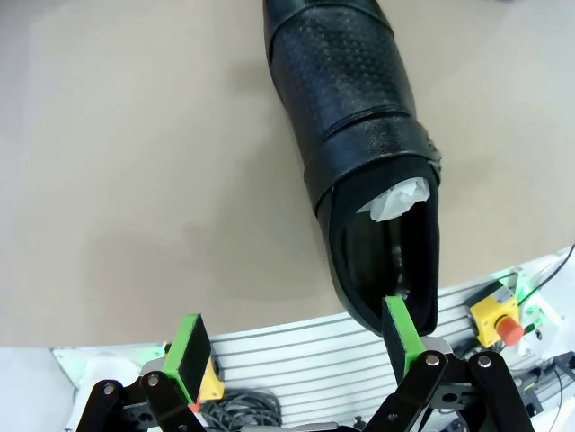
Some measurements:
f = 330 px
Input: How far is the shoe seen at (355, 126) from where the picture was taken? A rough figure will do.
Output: 15 cm
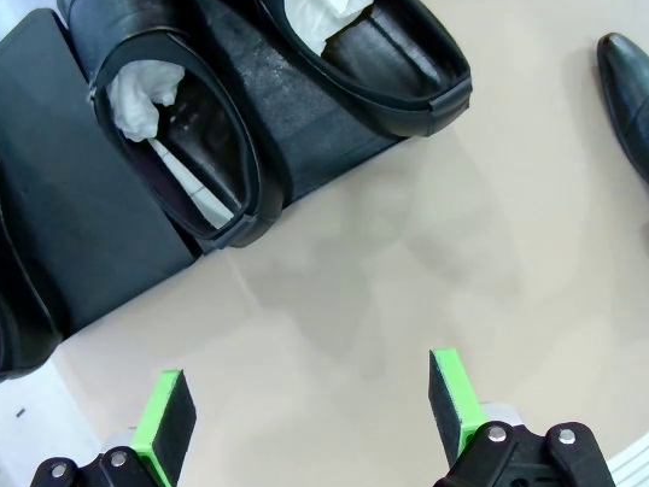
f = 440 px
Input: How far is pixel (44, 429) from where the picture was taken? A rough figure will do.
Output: 146 cm
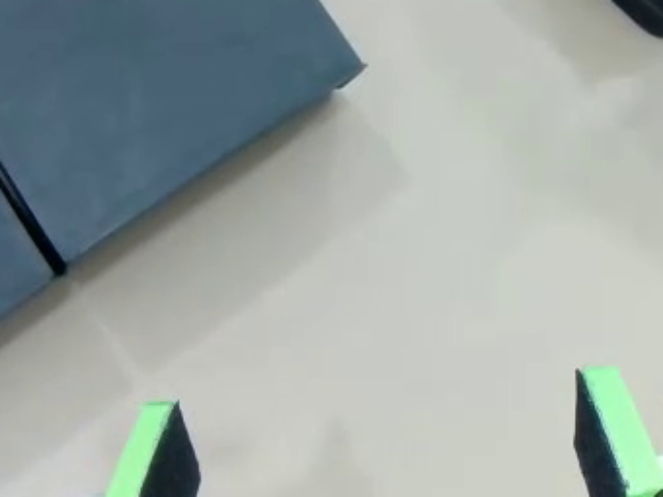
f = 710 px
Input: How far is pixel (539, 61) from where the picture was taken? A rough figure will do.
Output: 52 cm
